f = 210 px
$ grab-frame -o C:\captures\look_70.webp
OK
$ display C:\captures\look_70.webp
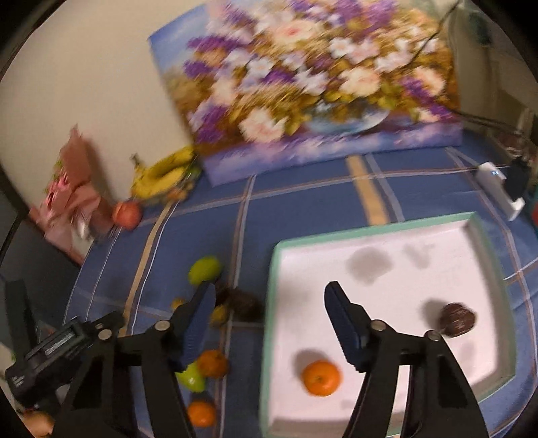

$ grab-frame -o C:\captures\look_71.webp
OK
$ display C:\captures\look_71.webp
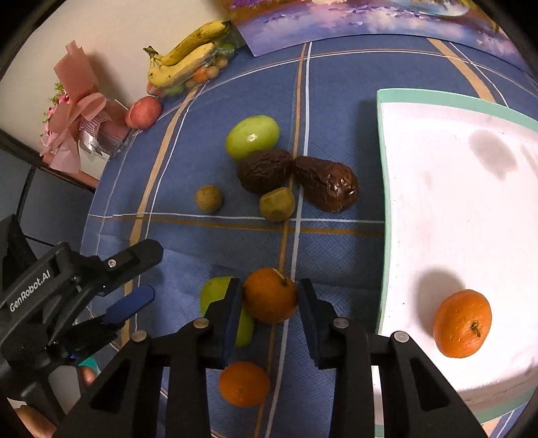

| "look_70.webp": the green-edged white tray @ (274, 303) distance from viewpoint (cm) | 22 |
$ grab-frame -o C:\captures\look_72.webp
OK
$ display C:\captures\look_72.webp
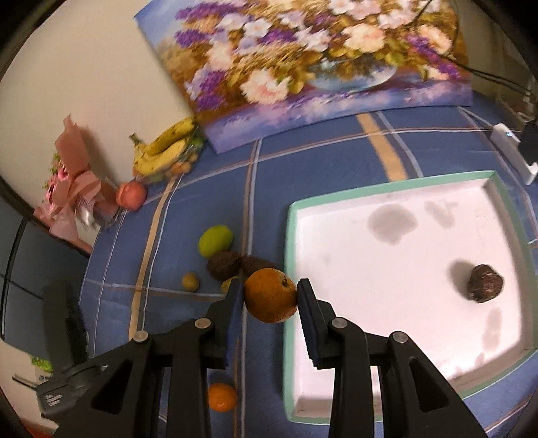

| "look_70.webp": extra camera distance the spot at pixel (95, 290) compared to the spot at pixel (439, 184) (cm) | 13 |
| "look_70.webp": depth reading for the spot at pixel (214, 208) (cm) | 39 |
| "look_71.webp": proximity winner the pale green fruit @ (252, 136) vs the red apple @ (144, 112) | pale green fruit |
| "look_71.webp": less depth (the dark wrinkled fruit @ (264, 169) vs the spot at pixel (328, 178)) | spot at pixel (328, 178) |
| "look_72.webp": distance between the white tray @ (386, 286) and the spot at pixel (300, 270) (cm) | 9 |
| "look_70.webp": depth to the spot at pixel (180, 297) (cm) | 29 |
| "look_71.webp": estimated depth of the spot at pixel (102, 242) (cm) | 32 |
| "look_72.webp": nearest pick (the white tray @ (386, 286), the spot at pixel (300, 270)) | white tray @ (386, 286) |
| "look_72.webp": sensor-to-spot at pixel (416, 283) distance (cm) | 16 |
